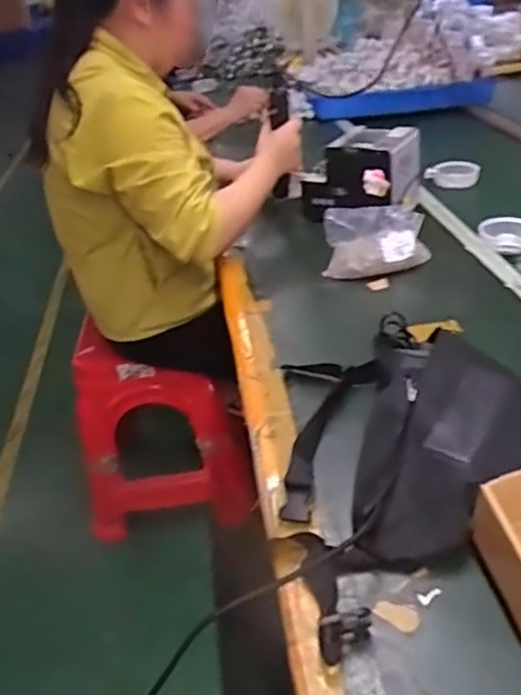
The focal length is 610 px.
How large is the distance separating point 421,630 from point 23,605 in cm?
108.5

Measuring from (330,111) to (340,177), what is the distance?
2.629 ft

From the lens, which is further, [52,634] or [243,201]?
[52,634]

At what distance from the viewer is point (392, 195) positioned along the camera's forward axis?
39.83 inches

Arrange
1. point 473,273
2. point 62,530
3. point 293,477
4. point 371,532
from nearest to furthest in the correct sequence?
point 371,532
point 293,477
point 473,273
point 62,530

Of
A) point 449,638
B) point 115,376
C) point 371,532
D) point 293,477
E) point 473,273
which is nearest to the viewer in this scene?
point 449,638

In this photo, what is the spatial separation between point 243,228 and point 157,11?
1.239ft

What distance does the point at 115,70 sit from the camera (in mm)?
961

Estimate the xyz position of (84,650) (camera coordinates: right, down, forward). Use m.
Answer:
(-0.362, 0.620, 1.270)

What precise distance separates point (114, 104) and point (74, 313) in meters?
1.201

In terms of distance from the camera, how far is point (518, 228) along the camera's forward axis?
1.003 metres

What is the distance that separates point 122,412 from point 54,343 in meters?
0.808

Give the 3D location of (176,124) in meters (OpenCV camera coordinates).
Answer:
(-0.136, -0.360, 0.970)

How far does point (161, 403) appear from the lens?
128.5 cm

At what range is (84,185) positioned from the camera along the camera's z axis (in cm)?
97.4

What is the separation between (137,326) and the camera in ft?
3.718

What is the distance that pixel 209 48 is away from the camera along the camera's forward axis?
2.483 metres

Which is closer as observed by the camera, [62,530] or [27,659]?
[27,659]

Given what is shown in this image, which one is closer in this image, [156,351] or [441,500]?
[441,500]

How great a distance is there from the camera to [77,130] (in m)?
0.944

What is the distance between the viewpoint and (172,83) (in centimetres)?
246.7

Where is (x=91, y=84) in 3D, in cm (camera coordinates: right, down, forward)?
(-26.6, -41.5, 94.3)

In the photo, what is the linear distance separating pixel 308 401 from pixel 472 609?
0.288 meters
